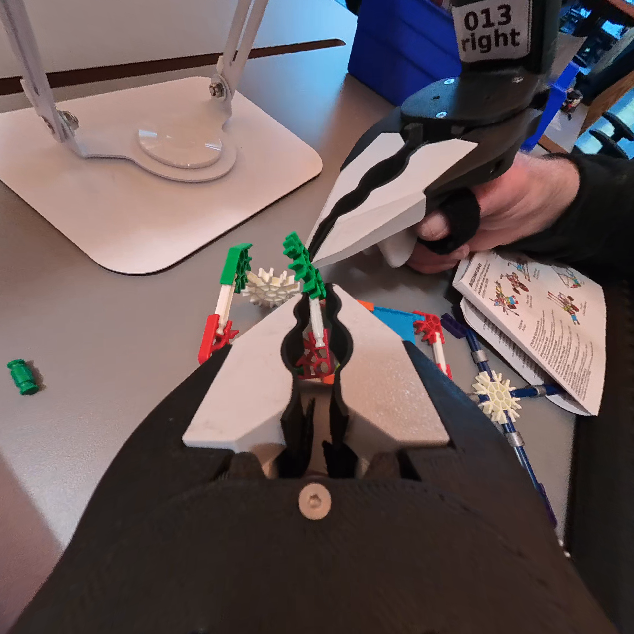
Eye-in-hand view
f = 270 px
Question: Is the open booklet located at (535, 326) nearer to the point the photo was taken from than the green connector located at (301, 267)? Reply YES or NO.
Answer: NO

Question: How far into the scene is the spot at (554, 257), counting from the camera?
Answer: 28 cm

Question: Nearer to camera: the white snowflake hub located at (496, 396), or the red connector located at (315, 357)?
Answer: The red connector

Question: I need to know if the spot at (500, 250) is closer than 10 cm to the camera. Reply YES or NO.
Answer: NO

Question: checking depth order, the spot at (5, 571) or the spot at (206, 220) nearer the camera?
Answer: The spot at (5, 571)

